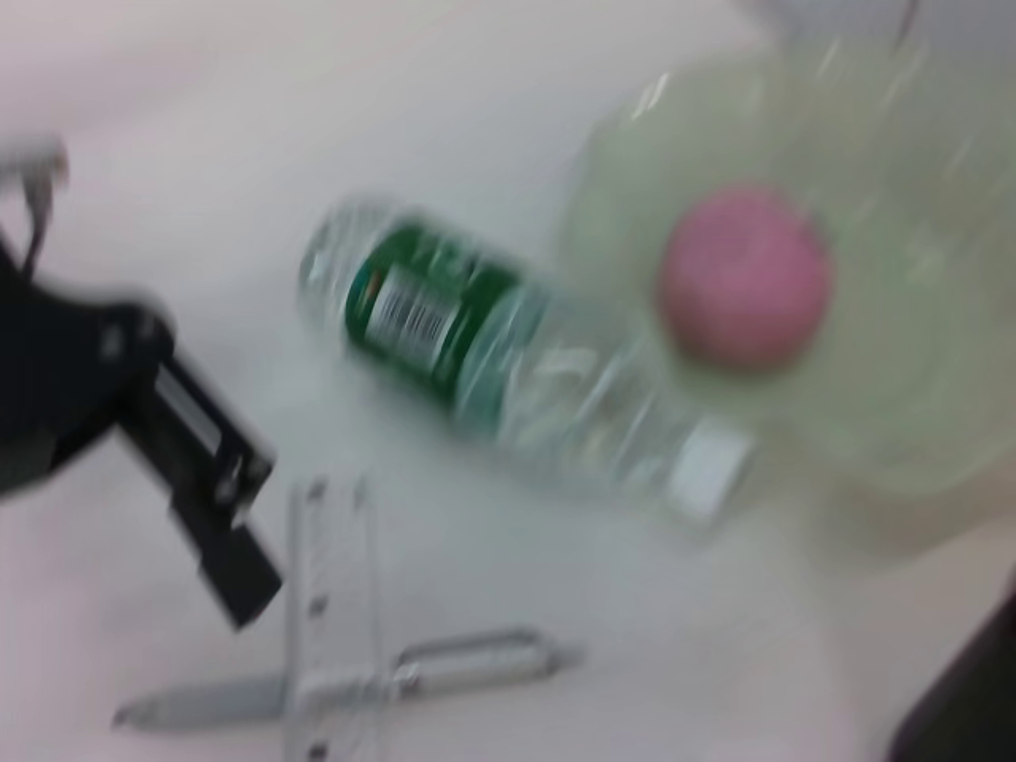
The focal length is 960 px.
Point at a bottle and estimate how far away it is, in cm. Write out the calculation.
Position in the image: (531, 364)
Edges: (308, 249), (738, 475)
Size in pixels = √((738 - 308)² + (475 - 249)²) = 486 px
Real size ≈ 18.0 cm
Distance = focal length · real size / size in pixels = 960 · 18.0 / 486 = 35.6 cm
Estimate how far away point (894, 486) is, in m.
0.354
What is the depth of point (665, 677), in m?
0.313
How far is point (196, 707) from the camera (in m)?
0.302
